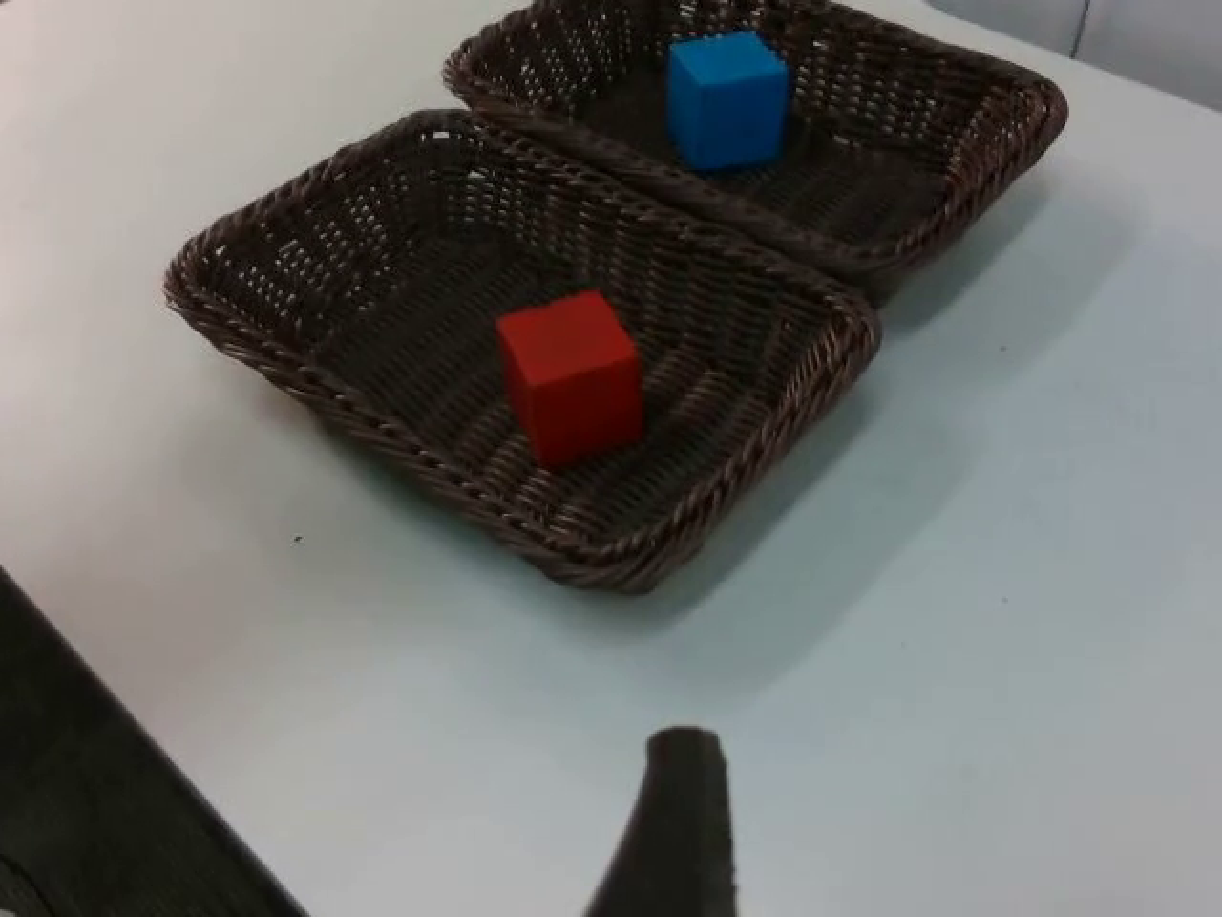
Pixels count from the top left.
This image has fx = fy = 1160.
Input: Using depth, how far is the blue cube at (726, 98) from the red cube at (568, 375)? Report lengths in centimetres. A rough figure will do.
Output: ~22 cm
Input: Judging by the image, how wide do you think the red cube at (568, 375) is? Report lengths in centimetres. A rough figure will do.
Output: ~6 cm
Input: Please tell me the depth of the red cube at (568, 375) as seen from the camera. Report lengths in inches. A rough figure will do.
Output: ~19 in
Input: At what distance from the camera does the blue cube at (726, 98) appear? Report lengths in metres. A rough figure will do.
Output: ~0.61 m
